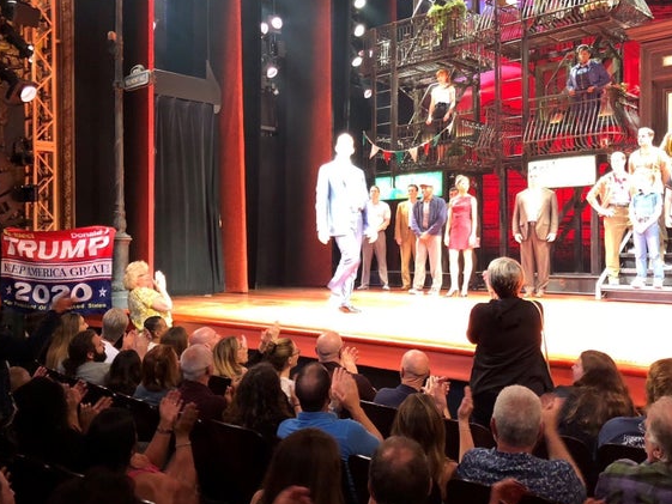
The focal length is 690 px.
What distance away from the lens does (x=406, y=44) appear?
13534 mm

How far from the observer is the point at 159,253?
421 inches

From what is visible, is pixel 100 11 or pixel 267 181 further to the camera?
pixel 267 181

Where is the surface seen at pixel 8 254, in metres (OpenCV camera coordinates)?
(-3.22, 0.02, 6.75)

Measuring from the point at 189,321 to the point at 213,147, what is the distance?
182 inches

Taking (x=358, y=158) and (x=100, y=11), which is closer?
(x=100, y=11)

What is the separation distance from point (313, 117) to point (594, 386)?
33.4ft

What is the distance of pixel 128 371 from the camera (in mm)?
3712

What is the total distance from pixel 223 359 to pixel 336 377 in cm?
140

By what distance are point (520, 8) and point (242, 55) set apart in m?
5.03

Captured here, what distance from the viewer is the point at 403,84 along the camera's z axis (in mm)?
14389

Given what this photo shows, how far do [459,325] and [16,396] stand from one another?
4083 mm

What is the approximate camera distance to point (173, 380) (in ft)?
11.2

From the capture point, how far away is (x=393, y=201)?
1370cm

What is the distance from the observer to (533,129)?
39.5 ft

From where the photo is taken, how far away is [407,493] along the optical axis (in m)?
1.67

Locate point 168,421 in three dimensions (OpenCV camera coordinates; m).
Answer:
(-0.58, 0.59, 2.40)

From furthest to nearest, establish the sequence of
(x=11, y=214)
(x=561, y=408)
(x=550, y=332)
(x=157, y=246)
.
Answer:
(x=157, y=246), (x=11, y=214), (x=550, y=332), (x=561, y=408)

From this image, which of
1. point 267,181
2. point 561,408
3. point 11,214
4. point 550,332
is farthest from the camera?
point 267,181

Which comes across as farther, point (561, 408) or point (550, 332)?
point (550, 332)

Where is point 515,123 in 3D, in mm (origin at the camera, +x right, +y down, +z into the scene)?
(3482, -2486, 13520)

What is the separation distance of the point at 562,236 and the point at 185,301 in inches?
294

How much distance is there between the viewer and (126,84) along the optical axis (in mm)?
7491
